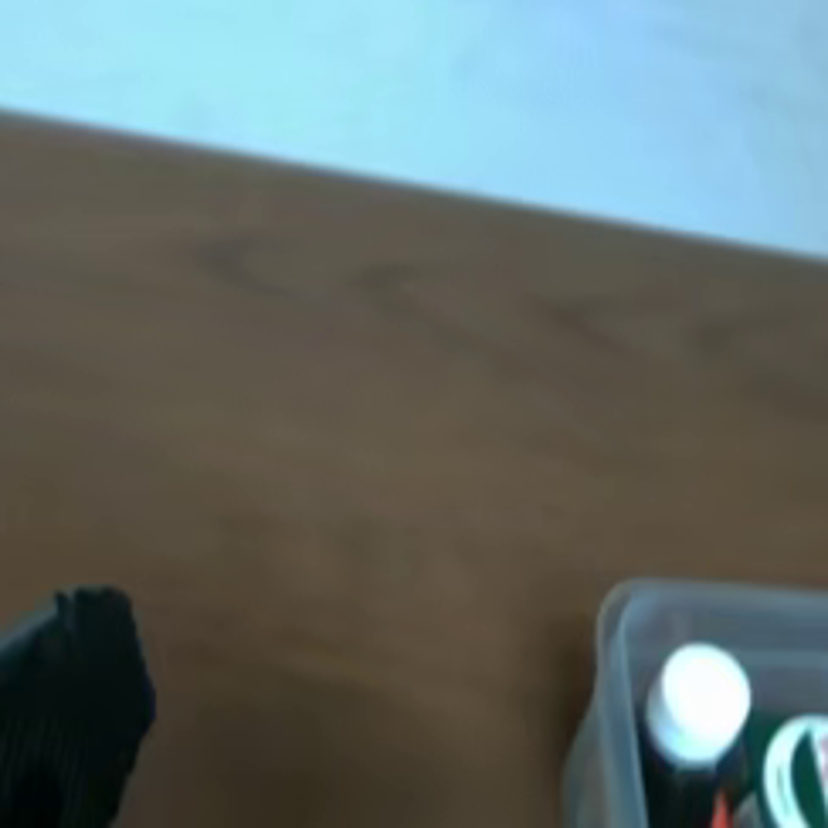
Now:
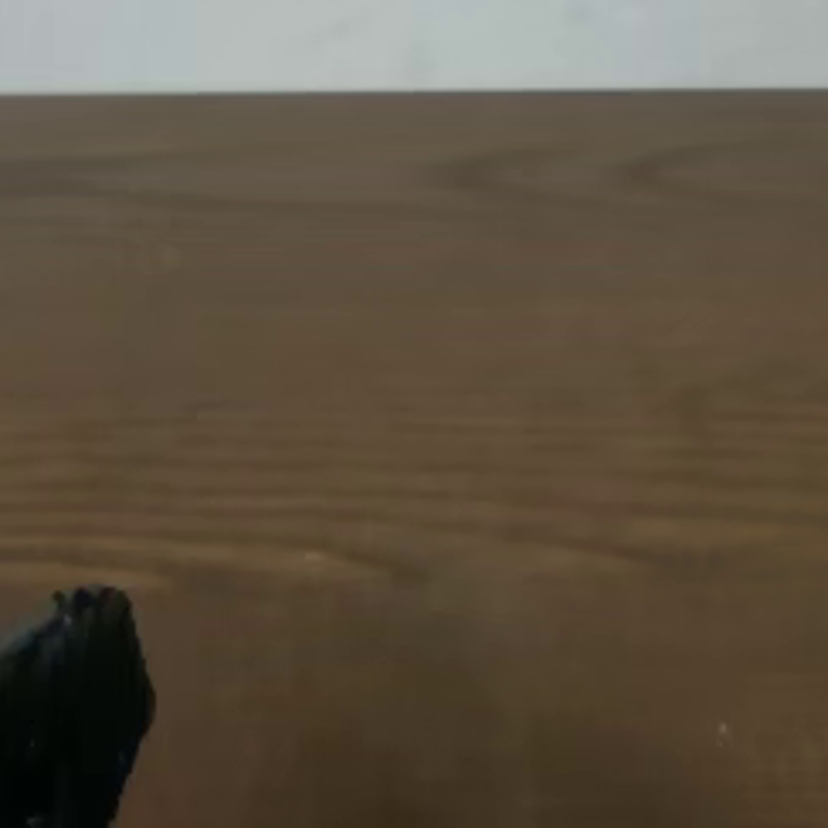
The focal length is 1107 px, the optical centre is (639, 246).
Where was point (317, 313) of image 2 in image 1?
[54, 401]
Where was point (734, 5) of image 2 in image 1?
[491, 131]
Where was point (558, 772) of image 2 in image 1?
out of view
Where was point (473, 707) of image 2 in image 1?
[128, 809]
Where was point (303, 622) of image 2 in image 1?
hidden
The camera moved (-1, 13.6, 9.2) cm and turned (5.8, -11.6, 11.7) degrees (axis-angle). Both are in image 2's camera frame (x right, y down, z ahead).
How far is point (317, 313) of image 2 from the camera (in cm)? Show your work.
In image 1: (54, 401)
Lens distortion: small
With the camera's turn undone = (54, 401) rotated by (-5.8, 11.6, -11.7) degrees = (356, 588)
Parallax in y = 588 - 313 = 275 px
Pixels from centre = 588 - 246 = 342 px
Depth = (focal length * move down - pixels from centre * move ahead) / parallax = (1107 * 13.6 - 342 * 9.2) / 275 = (15055.2 - 3146.4) / 275 = 11908.8 / 275 = 43.3 cm
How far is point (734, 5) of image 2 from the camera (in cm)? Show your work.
In image 1: (491, 131)
Lens distortion: small
With the camera's turn undone = (491, 131) rotated by (-5.8, 11.6, -11.7) degrees = (706, 253)
Parallax in y = 253 - 5 = 248 px
Pixels from centre = 253 - 246 = 7 px
Depth = (focal length * move down - pixels from centre * move ahead) / parallax = (1107 * 13.6 - 7 * 9.2) / 248 = (15055.2 - 64.4) / 248 = 14990.8 / 248 = 60.4 cm
